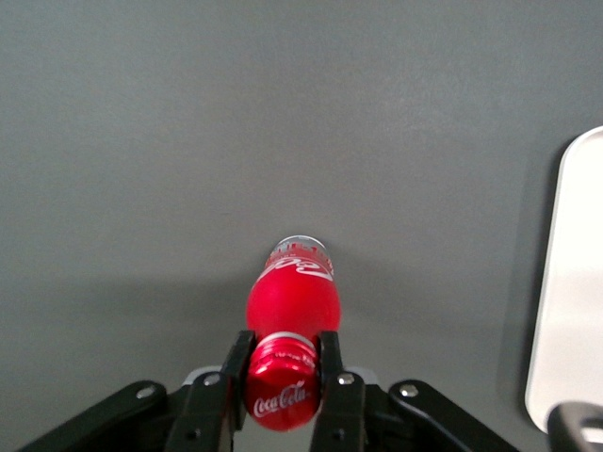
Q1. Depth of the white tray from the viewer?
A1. Maybe 303 mm.

